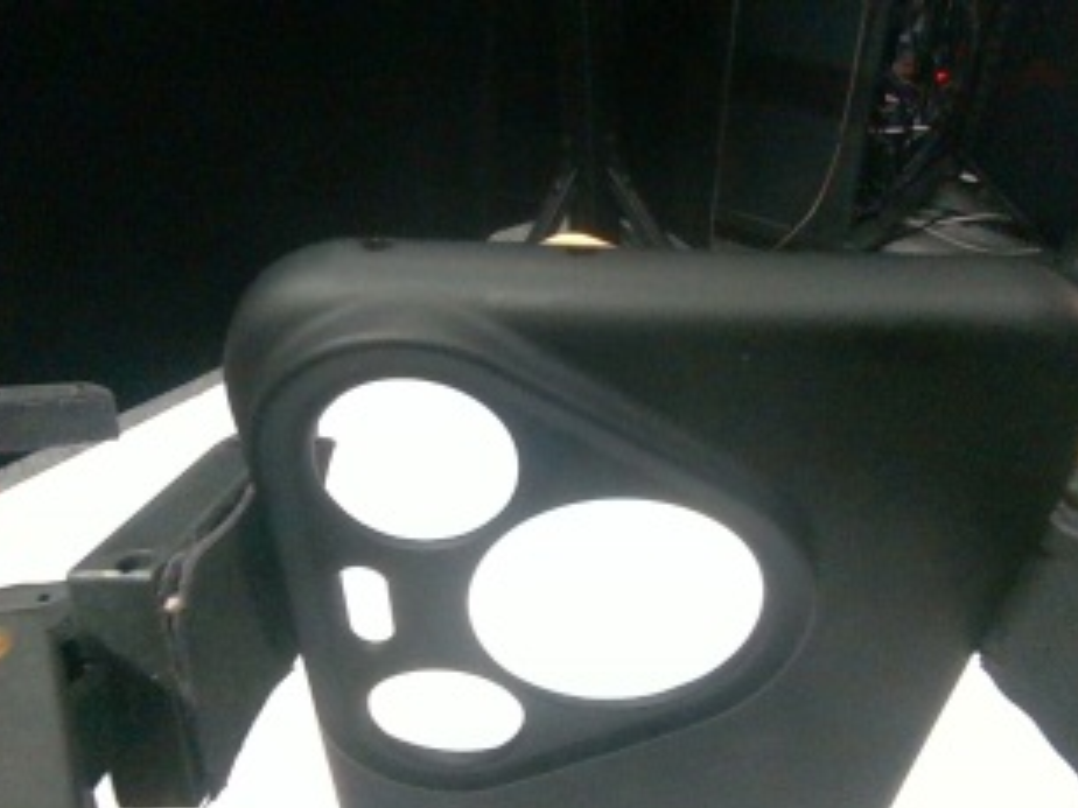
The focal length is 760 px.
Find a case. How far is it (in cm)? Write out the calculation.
Position in the image: (666, 526)
Edges: (271, 540), (1034, 540)
Size in pixels = 1034 - 271 = 763 px
Actual size: about 7.4 cm
Depth = focal length * actual size / size in pixels = 760 * 7.4 / 763 = 7.4 cm
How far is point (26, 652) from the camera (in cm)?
6.2
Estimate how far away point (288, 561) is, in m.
0.076
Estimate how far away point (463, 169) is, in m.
1.444
